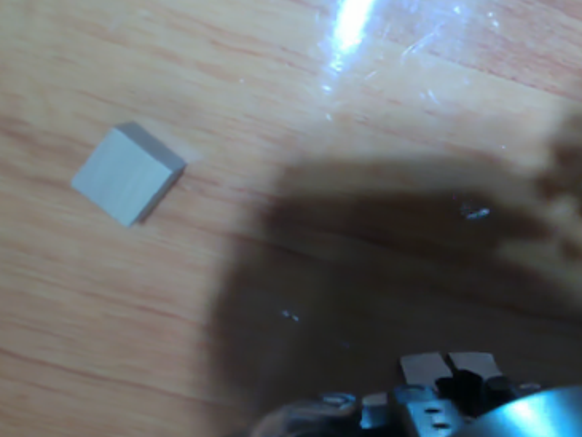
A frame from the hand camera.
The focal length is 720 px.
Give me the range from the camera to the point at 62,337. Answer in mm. 336 millimeters
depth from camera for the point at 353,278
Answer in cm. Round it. 32 centimeters
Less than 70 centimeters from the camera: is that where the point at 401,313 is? yes
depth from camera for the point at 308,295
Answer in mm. 323 millimeters
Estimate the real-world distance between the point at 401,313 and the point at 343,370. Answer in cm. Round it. 4 centimeters
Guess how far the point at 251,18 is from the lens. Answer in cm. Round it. 30 centimeters
